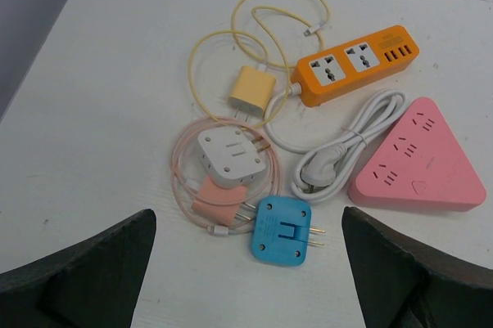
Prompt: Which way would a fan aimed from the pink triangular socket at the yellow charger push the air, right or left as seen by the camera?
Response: left

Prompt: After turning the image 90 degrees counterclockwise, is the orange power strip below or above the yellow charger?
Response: above

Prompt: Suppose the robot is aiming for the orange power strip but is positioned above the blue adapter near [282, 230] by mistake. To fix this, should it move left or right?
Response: right

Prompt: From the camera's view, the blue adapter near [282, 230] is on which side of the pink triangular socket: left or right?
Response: left

